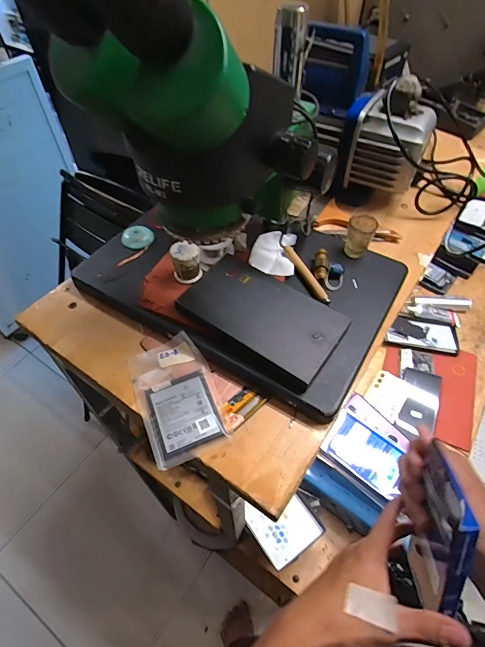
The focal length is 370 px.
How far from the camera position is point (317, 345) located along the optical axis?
39.2cm

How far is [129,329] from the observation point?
1.487 ft

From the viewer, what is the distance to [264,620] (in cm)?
109.5

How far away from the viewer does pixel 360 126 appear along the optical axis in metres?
0.508

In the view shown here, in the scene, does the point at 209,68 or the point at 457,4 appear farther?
the point at 457,4

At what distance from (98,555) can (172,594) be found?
0.272 metres

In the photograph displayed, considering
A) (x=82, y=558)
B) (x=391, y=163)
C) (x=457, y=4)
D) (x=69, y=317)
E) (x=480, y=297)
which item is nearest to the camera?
(x=69, y=317)

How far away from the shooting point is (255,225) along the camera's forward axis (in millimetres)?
514

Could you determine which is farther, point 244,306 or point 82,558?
point 82,558

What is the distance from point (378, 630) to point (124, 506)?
1176 millimetres

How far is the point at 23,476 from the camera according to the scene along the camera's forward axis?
1386mm

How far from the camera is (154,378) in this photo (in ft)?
1.335

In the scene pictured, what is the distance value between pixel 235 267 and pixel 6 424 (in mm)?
1485

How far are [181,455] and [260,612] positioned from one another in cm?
105.5

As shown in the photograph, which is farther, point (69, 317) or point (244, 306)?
point (69, 317)

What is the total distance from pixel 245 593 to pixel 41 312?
111.4 centimetres

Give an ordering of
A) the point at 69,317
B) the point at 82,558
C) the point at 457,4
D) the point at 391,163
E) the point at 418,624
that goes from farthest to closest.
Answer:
the point at 82,558
the point at 457,4
the point at 391,163
the point at 69,317
the point at 418,624

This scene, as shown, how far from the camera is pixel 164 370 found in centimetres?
41.7

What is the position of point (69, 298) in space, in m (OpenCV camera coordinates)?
(-0.226, -0.033, 0.484)

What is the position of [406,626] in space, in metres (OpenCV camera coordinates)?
(0.130, 0.240, 0.293)

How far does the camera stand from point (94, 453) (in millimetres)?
1343

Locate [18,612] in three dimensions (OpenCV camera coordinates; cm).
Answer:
(-69.1, 89.2, 114.3)

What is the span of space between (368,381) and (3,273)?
1383 millimetres
